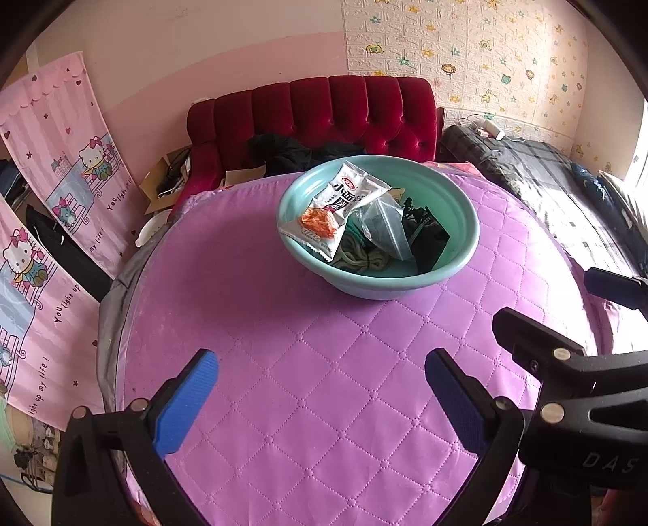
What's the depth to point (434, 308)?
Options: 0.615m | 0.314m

0.314m

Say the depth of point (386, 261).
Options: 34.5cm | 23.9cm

34.5cm

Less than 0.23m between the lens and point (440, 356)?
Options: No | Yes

Yes

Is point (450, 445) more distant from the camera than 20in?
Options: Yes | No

No

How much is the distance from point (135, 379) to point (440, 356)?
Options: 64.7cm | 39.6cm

39.6cm

